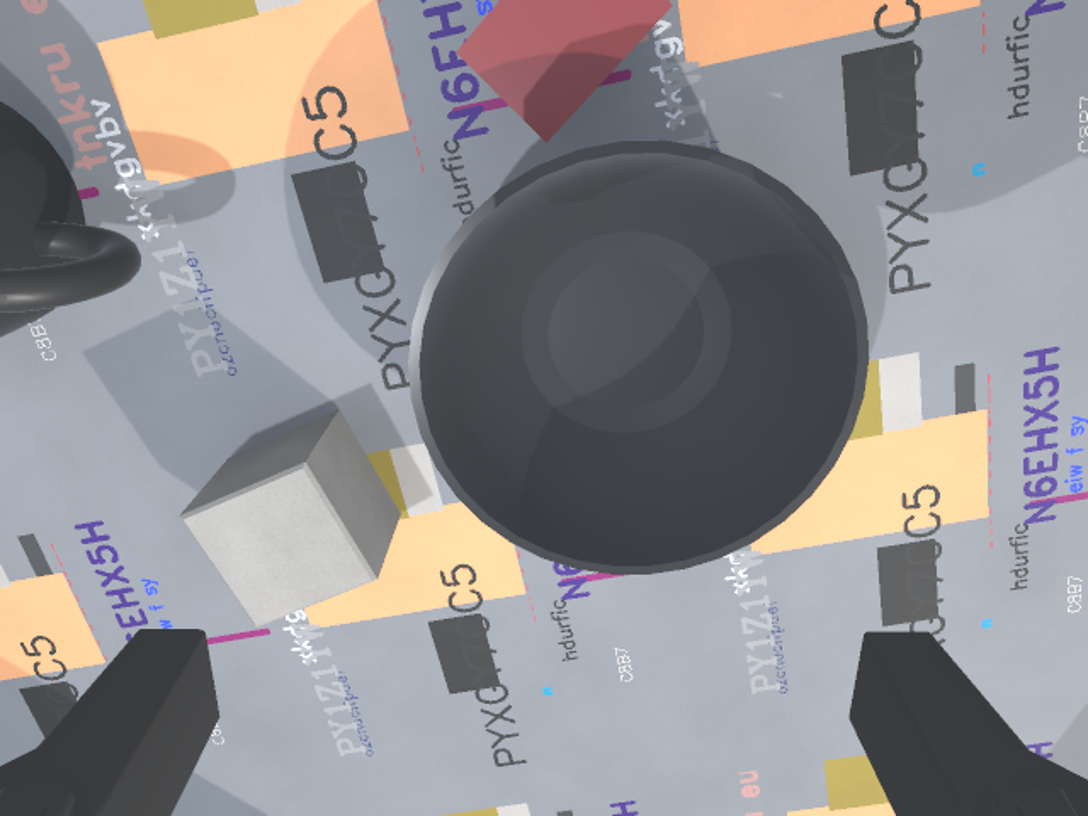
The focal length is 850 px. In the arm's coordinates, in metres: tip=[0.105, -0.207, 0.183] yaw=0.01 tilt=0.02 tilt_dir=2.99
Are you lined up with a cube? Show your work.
Cube: pixel (294, 519)
Where the gripper would land: (549, 317)
Offset right in the picture: about -0.076 m
Offset up in the picture: about -0.051 m
Picture right, in the arm's axes = (cos(yaw), sin(yaw)) = (cos(0.01), sin(0.01)) = (1.000, 0.010)
Picture up, in the arm's axes = (-sin(yaw), cos(yaw)) = (-0.010, 1.000)
Move = offset right * picture right + offset up * picture up = -0.076 * (1.000, 0.010) + (-0.051) * (-0.010, 1.000) = (-0.075, -0.052) m
Target = tip + move = (0.105, -0.207) + (-0.075, -0.052) = (0.030, -0.259) m
Length of the move = sqrt((-0.075)^2 + (-0.052)^2) = 0.091 m
Lined up (within 0.02 m)? 0.091 >= 0.02, so no
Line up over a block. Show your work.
Block: pixel (555, 51)
Where the gripper would land: (549, 317)
Offset right in the picture: about 0.000 m
Offset up in the picture: about 0.078 m
Picture right, in the arm's axes = (cos(yaw), sin(yaw)) = (cos(0.01), sin(0.01)) = (1.000, 0.010)
Picture up, in the arm's axes = (-sin(yaw), cos(yaw)) = (-0.010, 1.000)
Move = offset right * picture right + offset up * picture up = 0.000 * (1.000, 0.010) + 0.078 * (-0.010, 1.000) = (-0.001, 0.078) m
Target = tip + move = (0.105, -0.207) + (-0.001, 0.078) = (0.104, -0.129) m
Length of the move = sqrt((-0.001)^2 + 0.078^2) = 0.078 m
Lined up before moving (within 0.02 m)? 0.078 >= 0.02, so no
